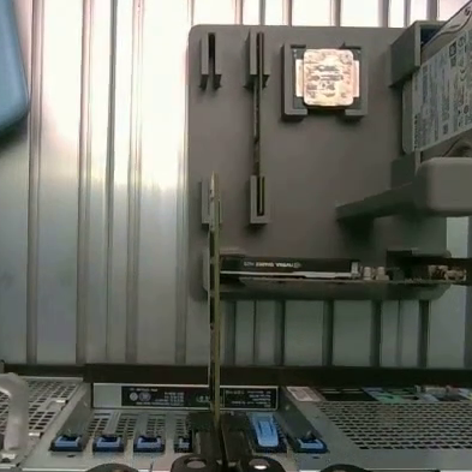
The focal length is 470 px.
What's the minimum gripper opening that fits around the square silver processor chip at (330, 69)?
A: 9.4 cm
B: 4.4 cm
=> B: 4.4 cm
